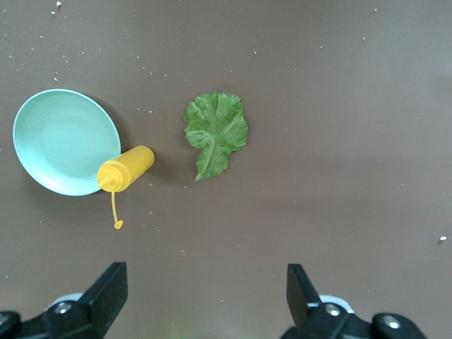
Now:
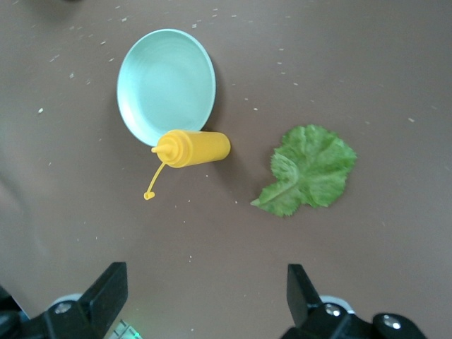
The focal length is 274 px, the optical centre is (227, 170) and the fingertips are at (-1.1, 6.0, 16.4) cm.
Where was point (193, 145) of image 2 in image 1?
[126, 165]
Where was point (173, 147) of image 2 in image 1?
[112, 175]
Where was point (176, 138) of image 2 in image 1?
[110, 168]
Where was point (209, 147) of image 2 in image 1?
[138, 160]
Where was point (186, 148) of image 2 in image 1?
[122, 171]
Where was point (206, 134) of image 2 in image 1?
[128, 152]
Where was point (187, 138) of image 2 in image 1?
[117, 162]
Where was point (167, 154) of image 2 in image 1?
[110, 183]
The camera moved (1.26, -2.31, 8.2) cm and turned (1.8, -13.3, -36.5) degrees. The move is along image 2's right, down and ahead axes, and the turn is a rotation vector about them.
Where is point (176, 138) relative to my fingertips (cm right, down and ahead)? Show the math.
Match in image 1: (110, 168)
Lens distortion: small
With the camera's turn undone = (110, 168) rotated by (-1.8, 13.3, 36.5) degrees = (195, 130)
Shift in x = 195 - 176 = 19 px
Pixels from centre = 195 - 227 = -32 px
Depth = (focal length * move right - pixels from centre * move ahead) / shift = (274 * 1.26 - (-32) * 8.2) / 19 = (345.24 - (-262.4)) / 19 = 607.64 / 19 = 32.0 cm
Right of the camera = (x - centre x) * depth / focal length = (176 - 227) * 32.0 / 274 = -6.0 cm
Down from the camera = (y - centre y) * depth / focal length = (138 - 170) * 32.0 / 274 = -3.7 cm
From the fingertips = (right, down, depth) - fingertips = (-6.0, -3.7, 32.0) - (-1.1, 6.0, 16.4) = (-4.9, -9.7, 15.6) cm
Between the fingers? no
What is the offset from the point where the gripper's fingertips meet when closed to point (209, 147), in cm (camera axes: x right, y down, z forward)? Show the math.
Match in image 1: (138, 160)
Lens distortion: small, but there's too little parallax to triangulate reliably
Depth by eye ≈ 37.9 cm
Right of the camera = (x - centre x) * depth / focal length = (209 - 227) * 37.9 / 274 = -2.5 cm
Down from the camera = (y - centre y) * depth / focal length = (147 - 170) * 37.9 / 274 = -3.2 cm
From the fingertips = (right, down, depth) - fingertips = (-2.5, -3.2, 37.9) - (-1.1, 6.0, 16.4) = (-1.4, -9.2, 21.5) cm
Between the fingers? no
